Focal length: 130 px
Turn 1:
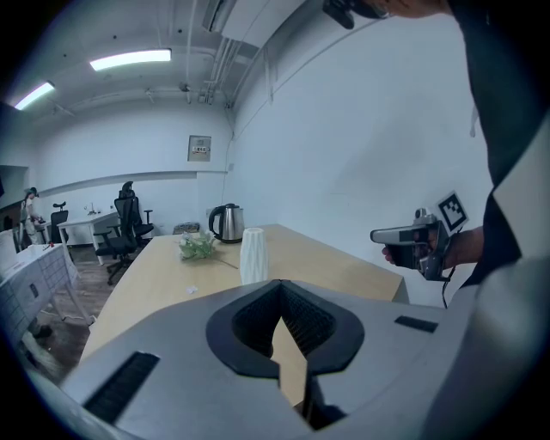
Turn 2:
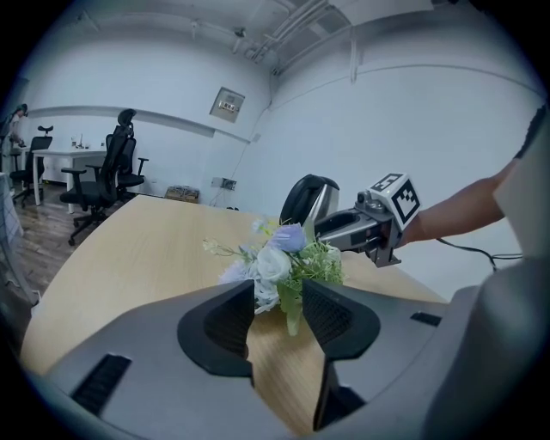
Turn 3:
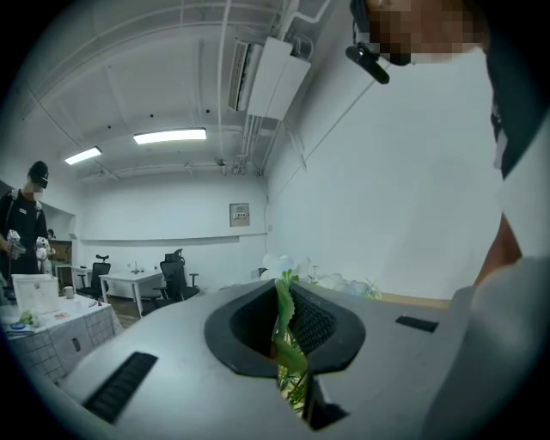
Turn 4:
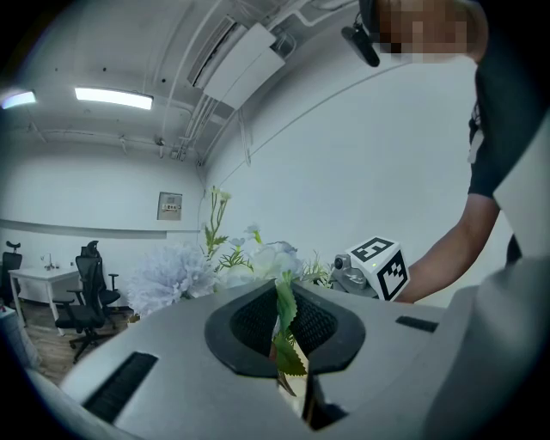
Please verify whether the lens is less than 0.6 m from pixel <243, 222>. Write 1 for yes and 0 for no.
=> 0
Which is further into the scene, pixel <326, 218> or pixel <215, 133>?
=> pixel <215, 133>
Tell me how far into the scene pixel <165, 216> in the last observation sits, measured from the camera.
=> 1.97 m
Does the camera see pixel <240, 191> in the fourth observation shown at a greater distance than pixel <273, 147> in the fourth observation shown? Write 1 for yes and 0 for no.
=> 1
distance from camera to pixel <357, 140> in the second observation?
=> 0.71 m
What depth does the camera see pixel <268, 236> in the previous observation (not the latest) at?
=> 2.90 m
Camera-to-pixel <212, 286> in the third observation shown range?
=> 2.43 m
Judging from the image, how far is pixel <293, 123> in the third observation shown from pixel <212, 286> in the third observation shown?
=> 3.37 m
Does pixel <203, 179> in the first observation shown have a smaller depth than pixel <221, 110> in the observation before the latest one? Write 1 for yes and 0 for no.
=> 0
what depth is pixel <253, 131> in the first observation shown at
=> 1.53 m
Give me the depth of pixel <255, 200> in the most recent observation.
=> 1.26 m
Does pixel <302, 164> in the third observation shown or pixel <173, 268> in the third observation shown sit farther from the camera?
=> pixel <173, 268> in the third observation shown
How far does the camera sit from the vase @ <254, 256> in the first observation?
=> 0.28 m
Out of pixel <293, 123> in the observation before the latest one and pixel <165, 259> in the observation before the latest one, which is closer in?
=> pixel <293, 123> in the observation before the latest one
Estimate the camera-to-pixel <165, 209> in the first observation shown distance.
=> 2.15 m
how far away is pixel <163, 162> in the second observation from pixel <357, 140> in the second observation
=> 2.58 m
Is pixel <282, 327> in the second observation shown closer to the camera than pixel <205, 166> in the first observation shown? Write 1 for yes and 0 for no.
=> 1
